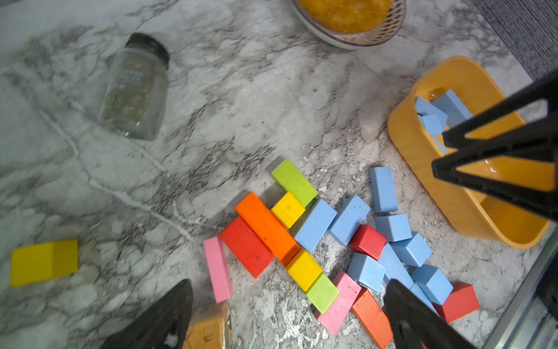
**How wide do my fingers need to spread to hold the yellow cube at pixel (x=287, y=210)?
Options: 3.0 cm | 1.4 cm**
3.0 cm

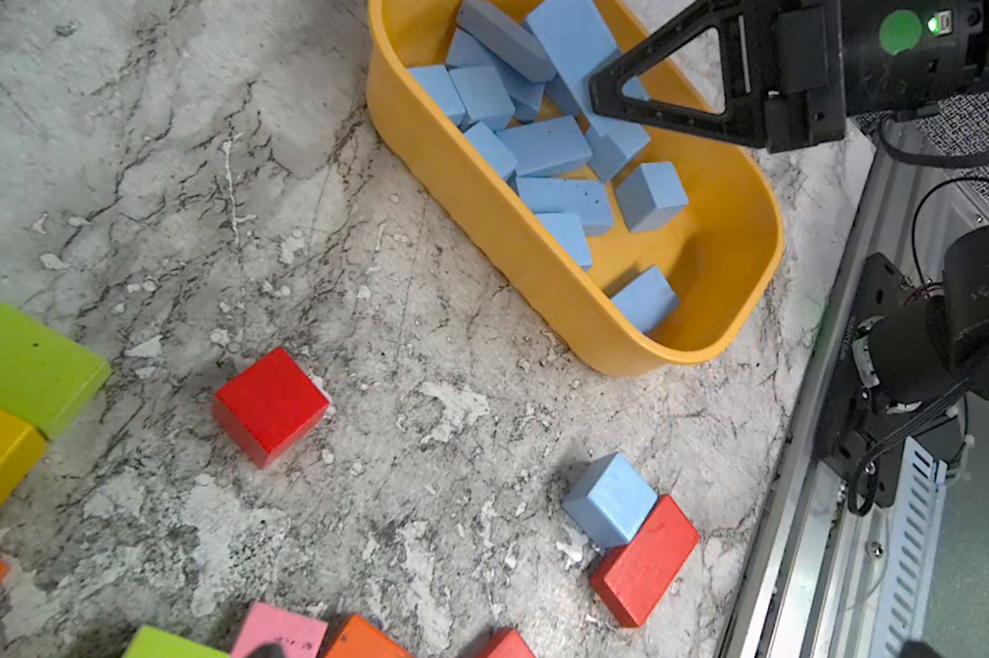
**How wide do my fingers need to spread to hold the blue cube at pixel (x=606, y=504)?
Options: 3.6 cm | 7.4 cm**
3.6 cm

